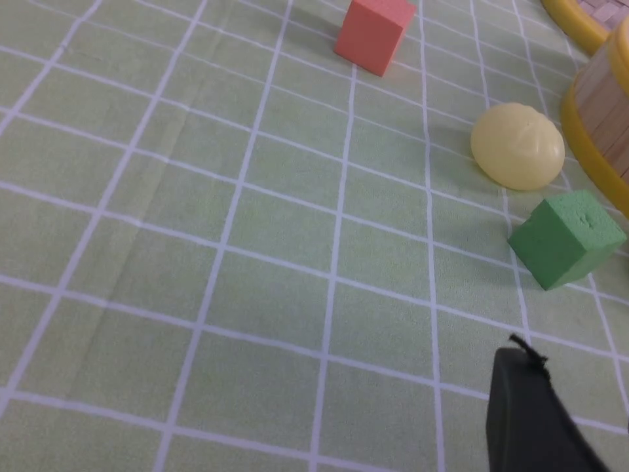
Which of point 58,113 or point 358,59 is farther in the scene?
point 358,59

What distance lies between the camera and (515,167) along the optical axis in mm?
323

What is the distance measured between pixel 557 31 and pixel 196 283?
1.495 ft

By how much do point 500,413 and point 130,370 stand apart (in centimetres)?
13.6

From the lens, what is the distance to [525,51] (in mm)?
480

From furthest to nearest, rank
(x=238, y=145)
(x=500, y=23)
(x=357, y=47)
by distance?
(x=500, y=23), (x=357, y=47), (x=238, y=145)

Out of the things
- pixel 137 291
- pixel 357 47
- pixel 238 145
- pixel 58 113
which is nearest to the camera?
pixel 137 291

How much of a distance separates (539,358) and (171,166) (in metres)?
0.196

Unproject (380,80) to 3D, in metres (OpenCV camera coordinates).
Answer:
(0.041, -0.097, 0.371)

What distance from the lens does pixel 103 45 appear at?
303 mm

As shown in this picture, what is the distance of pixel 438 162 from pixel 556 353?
0.408ft

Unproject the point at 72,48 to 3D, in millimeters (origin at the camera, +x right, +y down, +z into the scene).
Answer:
(-115, -90, 294)

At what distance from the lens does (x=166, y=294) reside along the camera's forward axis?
22.2 centimetres

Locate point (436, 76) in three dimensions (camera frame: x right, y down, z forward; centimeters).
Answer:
(8.3, -10.9, 40.0)

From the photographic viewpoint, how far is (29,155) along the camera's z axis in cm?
24.4

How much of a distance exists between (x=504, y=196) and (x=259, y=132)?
143 mm

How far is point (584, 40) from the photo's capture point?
1.714 feet

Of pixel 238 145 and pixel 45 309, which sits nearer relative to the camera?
pixel 45 309

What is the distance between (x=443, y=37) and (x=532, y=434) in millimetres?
407

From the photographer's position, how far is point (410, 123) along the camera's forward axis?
13.79 inches

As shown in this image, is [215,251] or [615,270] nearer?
[215,251]

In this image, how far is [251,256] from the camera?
0.246m

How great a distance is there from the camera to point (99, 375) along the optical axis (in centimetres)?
19.5
